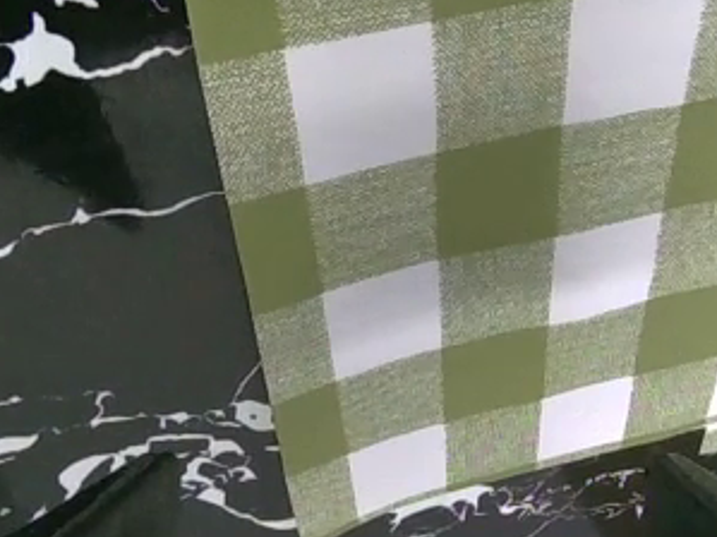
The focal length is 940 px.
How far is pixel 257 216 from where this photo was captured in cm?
16.5

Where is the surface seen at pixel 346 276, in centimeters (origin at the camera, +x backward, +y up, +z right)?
(-17.9, -0.2, -0.2)

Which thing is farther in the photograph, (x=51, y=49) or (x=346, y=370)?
(x=346, y=370)

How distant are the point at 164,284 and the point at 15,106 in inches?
1.64

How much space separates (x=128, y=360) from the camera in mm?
181

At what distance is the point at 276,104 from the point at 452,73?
0.029 meters

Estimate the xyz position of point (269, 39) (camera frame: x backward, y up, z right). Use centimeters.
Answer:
(-14.5, 3.4, -1.3)

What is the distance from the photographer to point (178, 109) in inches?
5.92

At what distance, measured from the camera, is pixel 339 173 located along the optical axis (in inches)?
6.43

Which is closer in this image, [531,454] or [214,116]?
[214,116]

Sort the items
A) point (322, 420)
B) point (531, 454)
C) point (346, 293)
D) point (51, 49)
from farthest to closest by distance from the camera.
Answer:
point (531, 454), point (322, 420), point (346, 293), point (51, 49)

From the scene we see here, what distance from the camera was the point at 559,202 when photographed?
0.180m

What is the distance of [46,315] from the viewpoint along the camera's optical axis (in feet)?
0.557

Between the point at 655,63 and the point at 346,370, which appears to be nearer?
the point at 655,63

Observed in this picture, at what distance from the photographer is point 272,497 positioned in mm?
220

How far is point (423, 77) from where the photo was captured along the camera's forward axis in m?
0.155

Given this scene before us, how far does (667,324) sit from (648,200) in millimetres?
40

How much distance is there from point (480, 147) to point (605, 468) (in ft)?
0.390

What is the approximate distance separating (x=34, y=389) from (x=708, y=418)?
6.56 inches

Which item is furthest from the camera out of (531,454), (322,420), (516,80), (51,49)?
(531,454)

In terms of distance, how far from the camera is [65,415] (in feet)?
0.612

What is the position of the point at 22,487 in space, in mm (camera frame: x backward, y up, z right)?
(-196, -46, -70)

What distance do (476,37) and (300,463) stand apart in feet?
0.343
